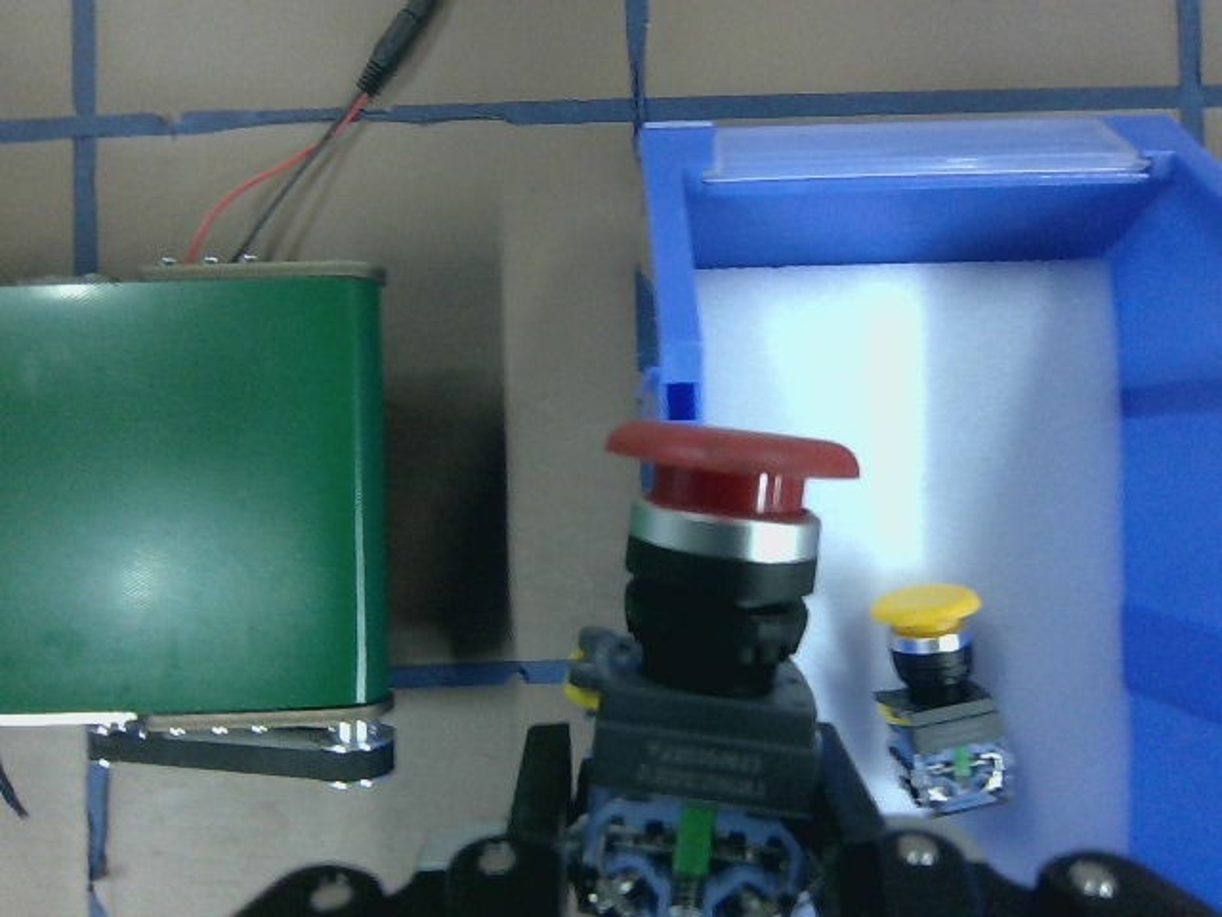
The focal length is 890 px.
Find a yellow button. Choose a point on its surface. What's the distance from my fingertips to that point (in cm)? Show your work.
Where the fingertips would meet: at (680, 778), depth ≈ 16.0 cm
Yellow button: at (930, 610), depth ≈ 32.1 cm
Forward = object depth - fingertip depth = 32.1 - 16.0 = 16.1 cm
Right of the fingertips ≈ 10.2 cm
Down from the fingertips ≈ -0.3 cm
Distance = √(forward² + right² + down²) = √(16.1² + 10.2² + (-0.3)²) = 19.1 cm
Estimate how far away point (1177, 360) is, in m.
0.32
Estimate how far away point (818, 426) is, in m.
0.35
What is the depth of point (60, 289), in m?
0.31
